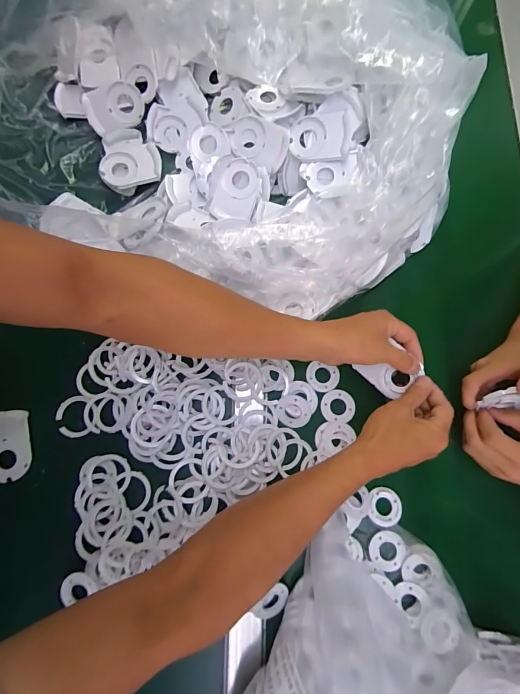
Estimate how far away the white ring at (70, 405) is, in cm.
44.6
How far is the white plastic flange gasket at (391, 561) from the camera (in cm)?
42.1
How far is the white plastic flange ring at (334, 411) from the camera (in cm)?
45.8
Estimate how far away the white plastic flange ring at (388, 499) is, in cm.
43.4
